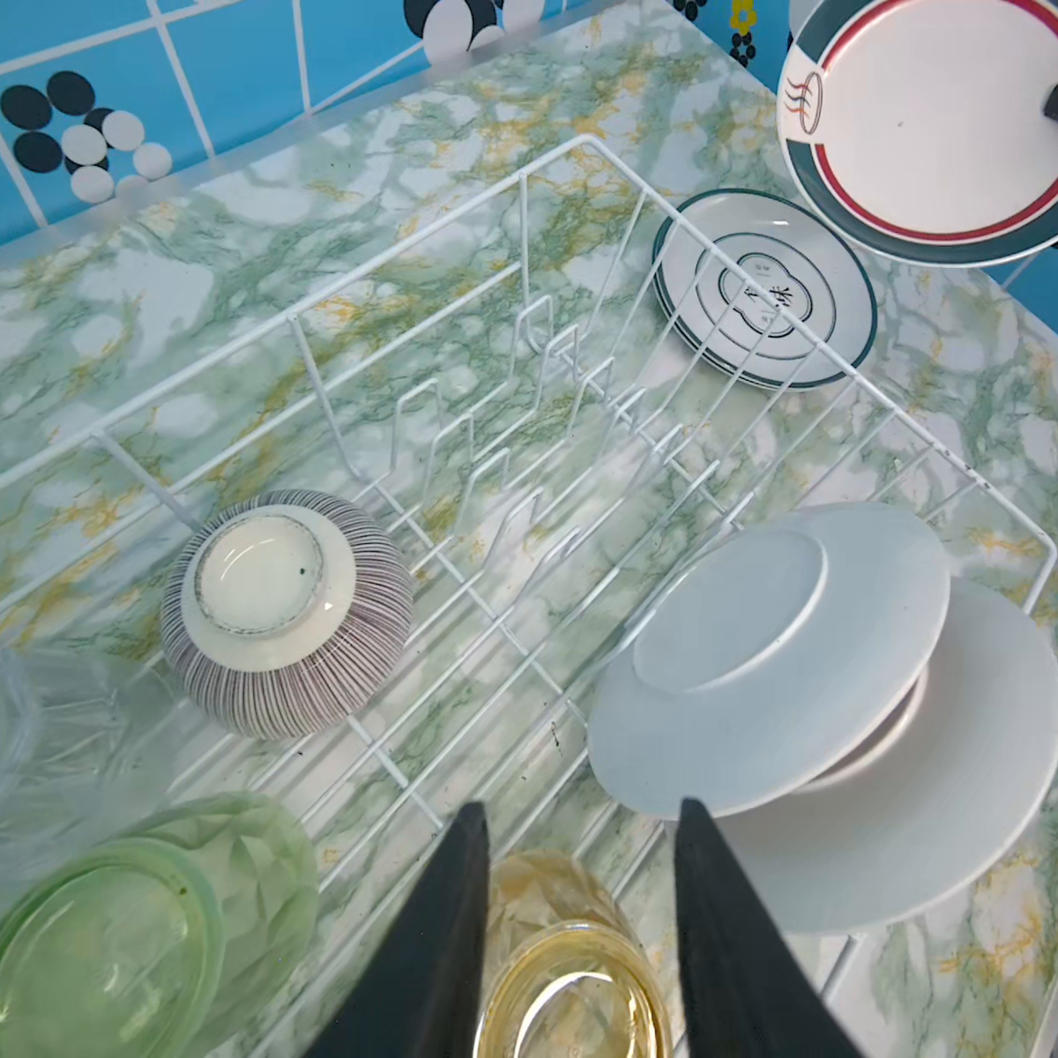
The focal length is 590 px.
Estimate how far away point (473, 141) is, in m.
0.49
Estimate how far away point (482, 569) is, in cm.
33.7
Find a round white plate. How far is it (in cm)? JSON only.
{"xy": [786, 641], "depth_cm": 22.7}
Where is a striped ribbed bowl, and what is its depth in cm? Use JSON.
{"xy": [269, 699], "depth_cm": 25.1}
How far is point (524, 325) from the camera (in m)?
0.42
